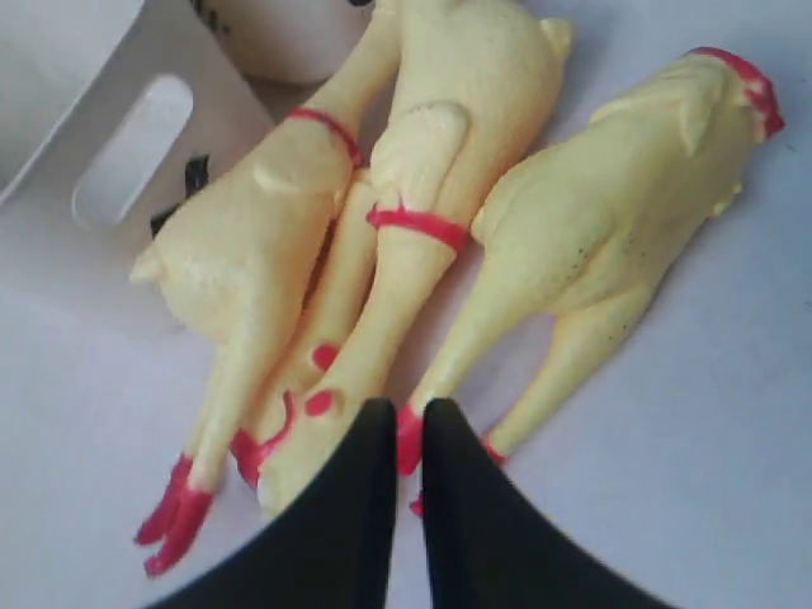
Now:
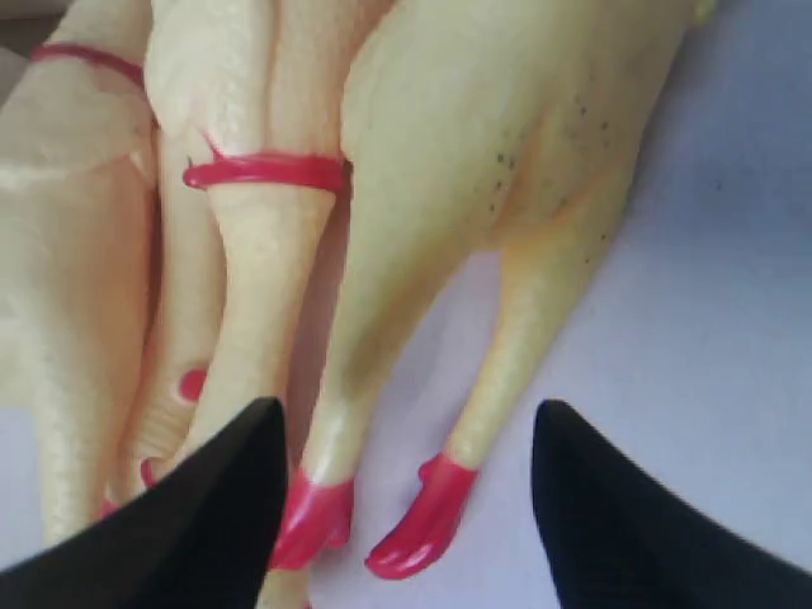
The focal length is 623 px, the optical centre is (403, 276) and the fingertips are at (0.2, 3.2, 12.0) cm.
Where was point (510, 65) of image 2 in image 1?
[599, 202]
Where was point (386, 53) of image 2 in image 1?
[531, 174]
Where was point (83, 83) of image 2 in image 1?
[323, 139]
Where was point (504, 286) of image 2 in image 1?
[554, 339]
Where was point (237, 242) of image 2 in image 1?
[392, 265]
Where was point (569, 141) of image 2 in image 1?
[621, 255]
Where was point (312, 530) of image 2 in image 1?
[409, 446]
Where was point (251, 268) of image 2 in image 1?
[394, 285]
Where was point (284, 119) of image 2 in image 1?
[447, 198]
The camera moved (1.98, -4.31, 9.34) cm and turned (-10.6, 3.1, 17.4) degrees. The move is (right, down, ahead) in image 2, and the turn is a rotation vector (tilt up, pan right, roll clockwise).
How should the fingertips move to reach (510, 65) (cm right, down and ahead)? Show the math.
Match in image 1: (599, 202)
Lens distortion: small
Corrected for the turn = (599, 202) rotated by (10.6, -3.1, -17.4) degrees = (522, 32)
Shift in y = 32 - 65 = -33 px
Pixels from centre = 32 - 276 = -244 px
Depth = (focal length · move down - pixels from centre · move ahead) / shift = (623 · (-4.31) - (-244) · 9.34) / (-33) = (-2685.13 - (-2278.96)) / (-33) = -406.17 / (-33) = 12.3 cm
Right of the camera = (x - centre x) · depth / focal length = (510 - 403) · 12.3 / 623 = 2.1 cm
Down from the camera = (y - centre y) · depth / focal length = (65 - 276) · 12.3 / 623 = -4.2 cm
From the fingertips = (right, down, depth) - fingertips = (2.1, -4.2, 12.3) - (0.2, 3.2, 12.0) = (1.9, -7.4, 0.3) cm
Would closing now pinch that exact spot? no
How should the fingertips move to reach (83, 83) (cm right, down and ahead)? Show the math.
Match in image 1: (323, 139)
Lens distortion: small
Corrected for the turn = (323, 139) rotated by (10.6, -3.1, -17.4) degrees = (225, 50)
Shift in x = 225 - 83 = 142 px
Pixels from centre = 225 - 403 = -178 px
Depth = (focal length · move right - pixels from centre · move ahead) / shift = (623 · 1.98 - (-178) · 9.34) / 142 = (1233.54 - (-1662.52)) / 142 = 2896.06 / 142 = 20.4 cm
Right of the camera = (x - centre x) · depth / focal length = (83 - 403) · 20.4 / 623 = -10.5 cm
Down from the camera = (y - centre y) · depth / focal length = (83 - 276) · 20.4 / 623 = -6.3 cm
From the fingertips = (right, down, depth) - fingertips = (-10.5, -6.3, 20.4) - (0.2, 3.2, 12.0) = (-10.7, -9.5, 8.4) cm
Would closing now pinch that exact spot? no
